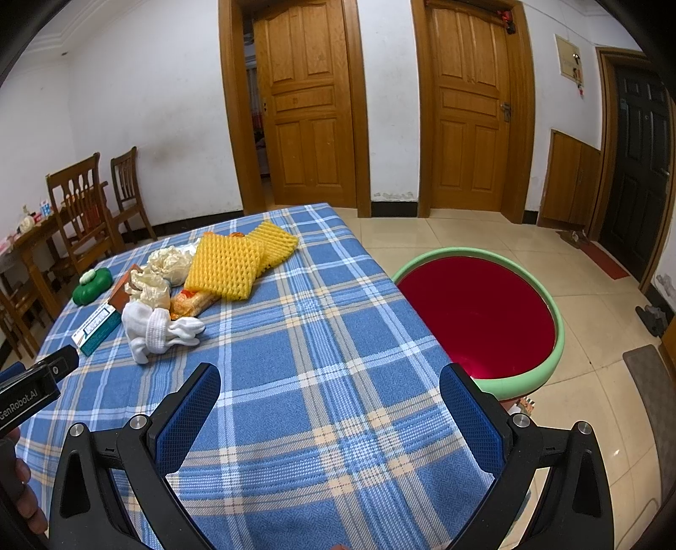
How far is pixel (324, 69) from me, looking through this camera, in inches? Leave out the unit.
56.2
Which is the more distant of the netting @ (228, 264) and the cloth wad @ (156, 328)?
netting
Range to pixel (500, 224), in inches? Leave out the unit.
68.6
